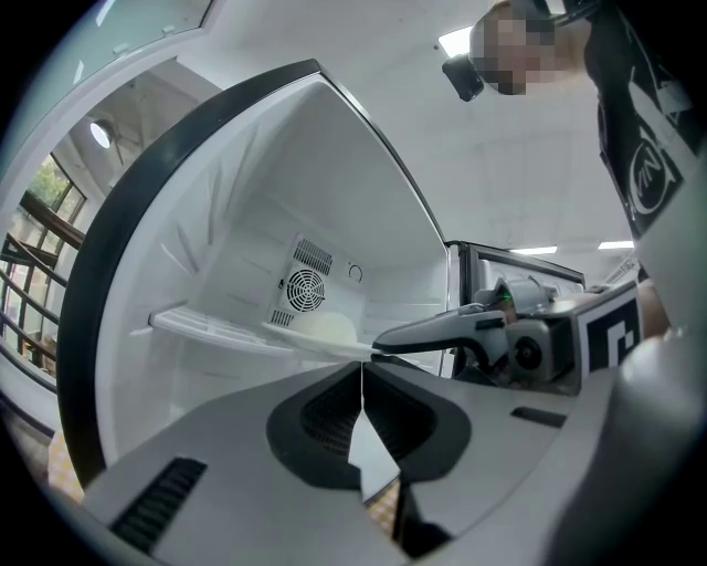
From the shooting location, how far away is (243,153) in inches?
3.50

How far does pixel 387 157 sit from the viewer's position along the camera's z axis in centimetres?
17.8

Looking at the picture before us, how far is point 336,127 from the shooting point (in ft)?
0.490

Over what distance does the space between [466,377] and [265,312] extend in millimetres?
283

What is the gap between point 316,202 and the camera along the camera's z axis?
0.884ft

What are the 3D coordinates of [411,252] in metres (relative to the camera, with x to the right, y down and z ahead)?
(0.122, -0.067, 0.355)

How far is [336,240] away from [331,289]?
109 mm

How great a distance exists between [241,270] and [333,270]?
0.621 ft

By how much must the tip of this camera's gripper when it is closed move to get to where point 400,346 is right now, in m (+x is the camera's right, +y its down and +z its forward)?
(0.029, 0.000, 0.023)

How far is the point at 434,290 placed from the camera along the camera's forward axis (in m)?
0.327

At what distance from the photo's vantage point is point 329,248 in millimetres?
364

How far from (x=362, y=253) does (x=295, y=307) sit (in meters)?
0.203

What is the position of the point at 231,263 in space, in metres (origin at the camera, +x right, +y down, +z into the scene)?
(-0.191, -0.029, 0.220)

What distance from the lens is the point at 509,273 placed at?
0.939ft

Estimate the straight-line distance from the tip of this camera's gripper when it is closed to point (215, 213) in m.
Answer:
0.177

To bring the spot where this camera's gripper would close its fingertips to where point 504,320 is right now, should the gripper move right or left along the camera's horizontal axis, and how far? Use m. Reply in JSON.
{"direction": "right", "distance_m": 0.105}

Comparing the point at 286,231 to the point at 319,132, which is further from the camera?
the point at 286,231

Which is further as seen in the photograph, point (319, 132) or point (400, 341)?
point (319, 132)

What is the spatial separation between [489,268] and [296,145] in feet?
1.323

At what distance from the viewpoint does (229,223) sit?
0.212 meters

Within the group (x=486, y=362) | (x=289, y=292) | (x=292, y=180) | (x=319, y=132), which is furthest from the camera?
(x=289, y=292)

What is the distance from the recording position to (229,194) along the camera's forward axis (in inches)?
4.89

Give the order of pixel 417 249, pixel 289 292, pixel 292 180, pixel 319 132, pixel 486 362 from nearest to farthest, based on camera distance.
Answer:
pixel 486 362
pixel 319 132
pixel 292 180
pixel 289 292
pixel 417 249

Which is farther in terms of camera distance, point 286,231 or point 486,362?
point 286,231

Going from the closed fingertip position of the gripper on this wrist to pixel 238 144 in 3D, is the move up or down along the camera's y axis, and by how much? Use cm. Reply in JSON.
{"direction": "up", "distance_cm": 13.5}

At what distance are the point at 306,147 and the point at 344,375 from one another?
0.816 feet

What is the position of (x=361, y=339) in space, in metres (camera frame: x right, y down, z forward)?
(0.014, 0.140, 0.396)
